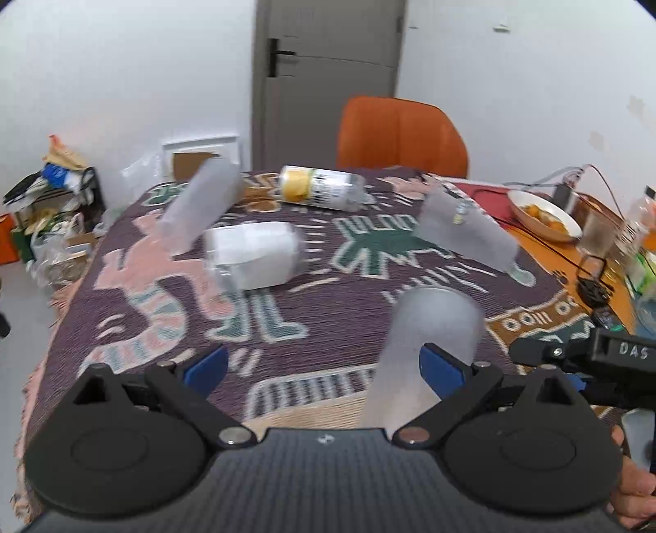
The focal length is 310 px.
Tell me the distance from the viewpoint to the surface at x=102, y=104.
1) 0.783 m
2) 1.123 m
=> 2
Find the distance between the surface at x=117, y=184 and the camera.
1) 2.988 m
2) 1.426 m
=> 2
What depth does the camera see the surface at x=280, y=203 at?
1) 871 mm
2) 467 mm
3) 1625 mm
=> 2
